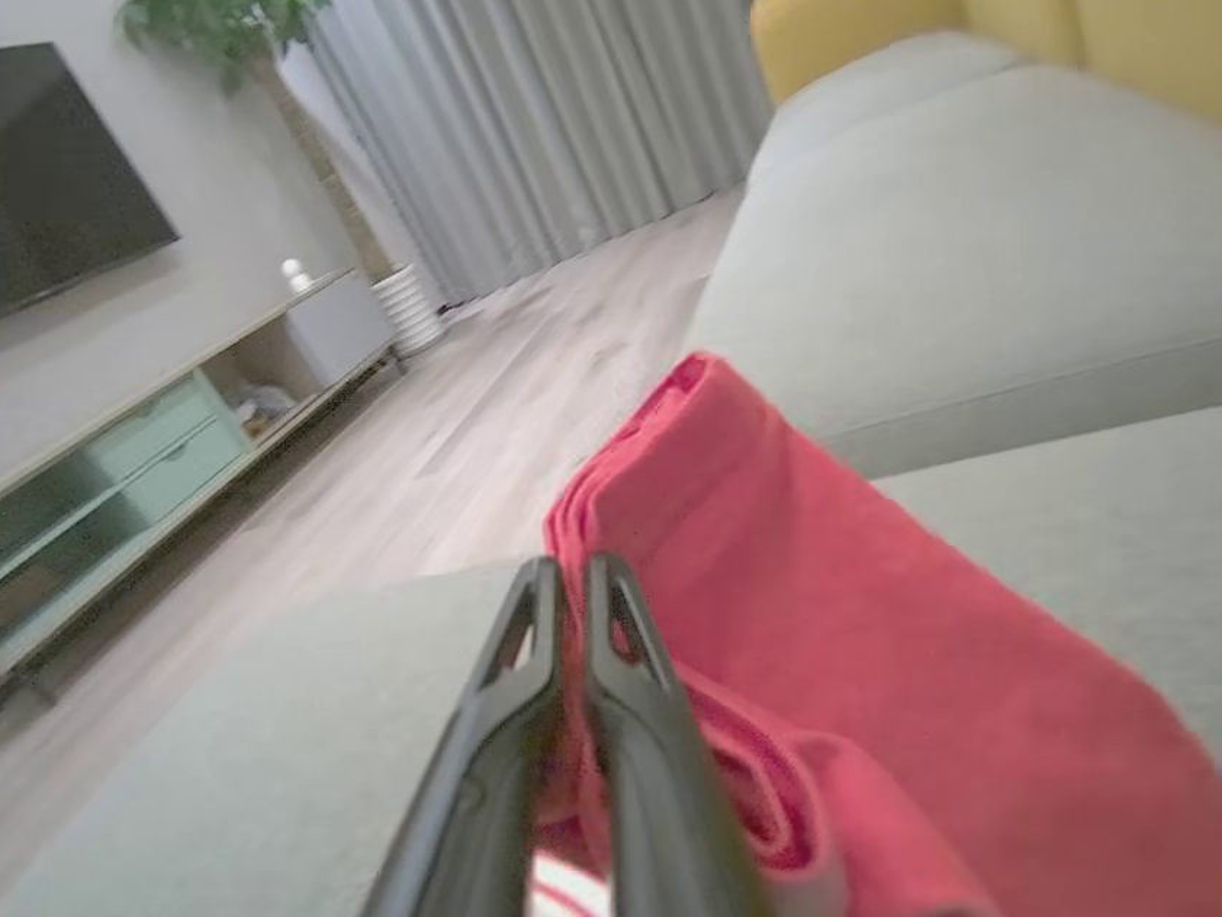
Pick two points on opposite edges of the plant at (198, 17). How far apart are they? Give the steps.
True span ≈ 68.2 cm
Opposite edges: (122, 17), (306, 17)
Span in pixels = 306 − 122 = 184 px
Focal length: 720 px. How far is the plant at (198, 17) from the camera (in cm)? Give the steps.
Depth = focal length × true span ÷ span in pixels = 720 × 68.2 ÷ 184 = 266.9 cm
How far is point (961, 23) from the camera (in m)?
2.04
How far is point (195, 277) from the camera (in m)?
2.69
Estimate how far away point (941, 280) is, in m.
0.57
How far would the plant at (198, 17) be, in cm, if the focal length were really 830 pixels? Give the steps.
Depth = focal length × true span ÷ span in pixels = 830 × 68.2 ÷ 184 = 307.6 cm
